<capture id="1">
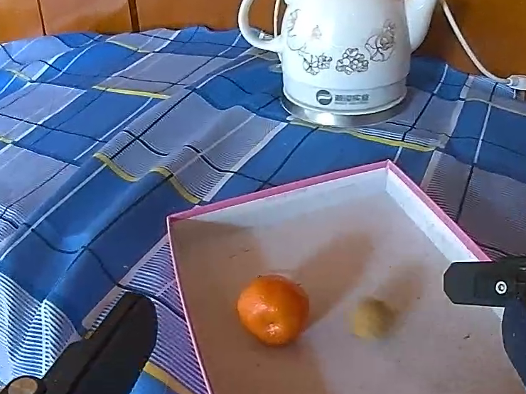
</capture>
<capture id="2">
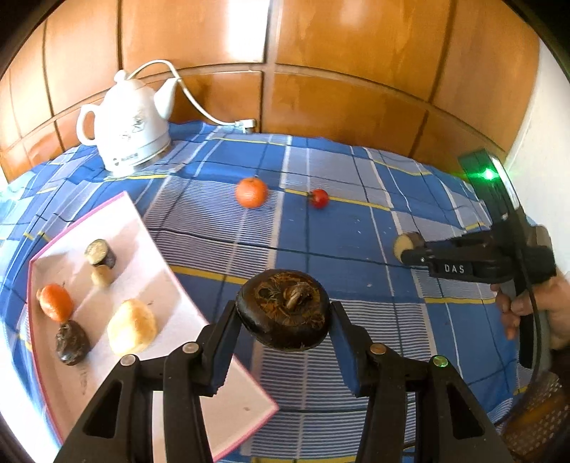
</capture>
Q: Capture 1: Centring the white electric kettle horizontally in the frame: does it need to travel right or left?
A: left
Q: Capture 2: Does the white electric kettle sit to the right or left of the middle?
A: left
